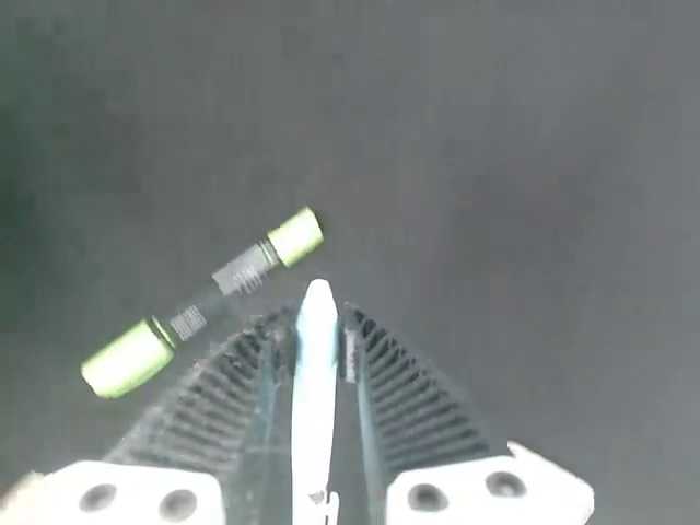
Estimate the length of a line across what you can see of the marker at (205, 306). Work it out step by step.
Physical span ≈ 14.5 cm
Edges: (92, 386), (319, 228)
Span in the image = √((319 - 92)² + (386 - 228)²) = 277 px
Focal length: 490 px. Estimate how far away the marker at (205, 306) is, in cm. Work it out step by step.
Distance from the camera = focal length × physical span / span in the image = 490 × 14.5 / 277 = 25.6 cm
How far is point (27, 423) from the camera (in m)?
0.257
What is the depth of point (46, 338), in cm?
25.2
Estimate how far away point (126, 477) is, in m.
0.076
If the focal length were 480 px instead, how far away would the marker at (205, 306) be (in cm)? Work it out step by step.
Distance from the camera = focal length × physical span / span in the image = 480 × 14.5 / 277 = 25.1 cm
